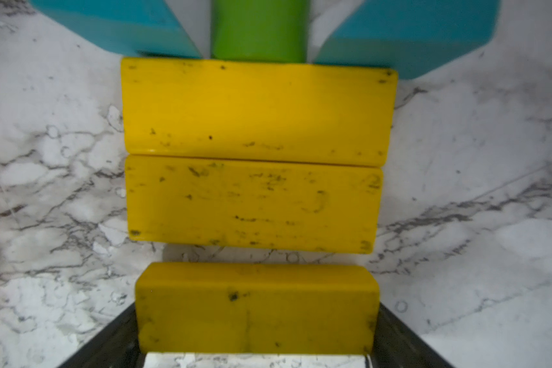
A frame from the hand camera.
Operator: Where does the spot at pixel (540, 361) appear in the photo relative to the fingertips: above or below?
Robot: In the photo, the spot at pixel (540, 361) is below the fingertips.
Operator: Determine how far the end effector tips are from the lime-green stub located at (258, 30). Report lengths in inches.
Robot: I estimate 3.9 in.
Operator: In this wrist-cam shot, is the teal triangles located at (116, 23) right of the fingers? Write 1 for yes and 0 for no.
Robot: 0
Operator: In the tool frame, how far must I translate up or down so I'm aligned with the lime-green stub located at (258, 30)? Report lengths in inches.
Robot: It's 3.9 in up in the gripper's frame.
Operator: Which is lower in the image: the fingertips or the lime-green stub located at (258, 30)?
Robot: The fingertips are lower in the image.
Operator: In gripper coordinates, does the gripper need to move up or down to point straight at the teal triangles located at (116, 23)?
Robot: Move up.
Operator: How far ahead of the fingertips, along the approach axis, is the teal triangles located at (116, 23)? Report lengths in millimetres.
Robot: That'd be 6 mm.
